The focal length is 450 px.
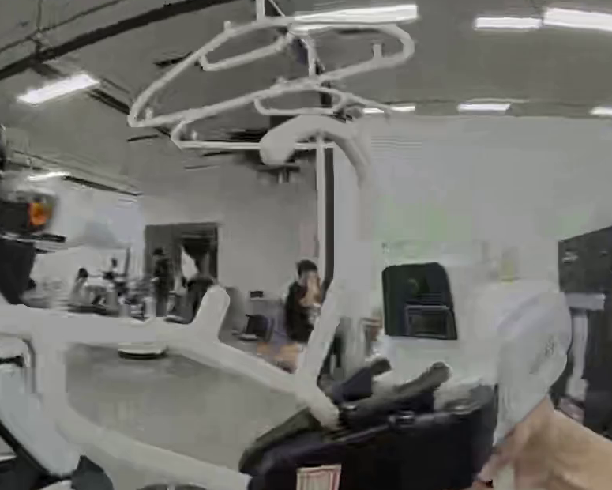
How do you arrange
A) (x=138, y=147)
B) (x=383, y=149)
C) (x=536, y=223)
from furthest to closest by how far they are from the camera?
(x=138, y=147) > (x=383, y=149) > (x=536, y=223)

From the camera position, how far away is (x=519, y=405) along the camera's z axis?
0.195m

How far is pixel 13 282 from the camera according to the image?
43.99 inches

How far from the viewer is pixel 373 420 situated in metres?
0.158

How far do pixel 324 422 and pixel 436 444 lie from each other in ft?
0.141

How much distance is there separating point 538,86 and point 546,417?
19.991 ft

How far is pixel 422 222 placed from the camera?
530.1cm

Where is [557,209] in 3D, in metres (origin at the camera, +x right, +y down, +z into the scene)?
(2.884, -0.454, 4.738)

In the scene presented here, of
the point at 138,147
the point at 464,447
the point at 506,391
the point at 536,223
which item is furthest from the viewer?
the point at 138,147

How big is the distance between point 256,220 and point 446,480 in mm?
7328

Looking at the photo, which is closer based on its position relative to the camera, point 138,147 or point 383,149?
point 383,149

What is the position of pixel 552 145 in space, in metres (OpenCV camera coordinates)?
(3.021, -1.208, 5.006)

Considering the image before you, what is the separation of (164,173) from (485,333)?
7.594 m

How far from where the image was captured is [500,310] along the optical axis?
0.206 metres

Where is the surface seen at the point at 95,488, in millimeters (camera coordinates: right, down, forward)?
(-683, 842, 1267)

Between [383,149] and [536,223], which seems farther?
[383,149]

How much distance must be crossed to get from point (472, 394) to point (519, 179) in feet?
18.015

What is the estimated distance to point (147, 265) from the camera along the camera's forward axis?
6.747 m

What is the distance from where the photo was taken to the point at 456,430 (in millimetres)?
156

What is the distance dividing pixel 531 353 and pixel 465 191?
17.559 ft

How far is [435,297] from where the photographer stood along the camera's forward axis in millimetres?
208

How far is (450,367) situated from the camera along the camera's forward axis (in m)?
0.194

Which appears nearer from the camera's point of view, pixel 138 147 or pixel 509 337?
pixel 509 337
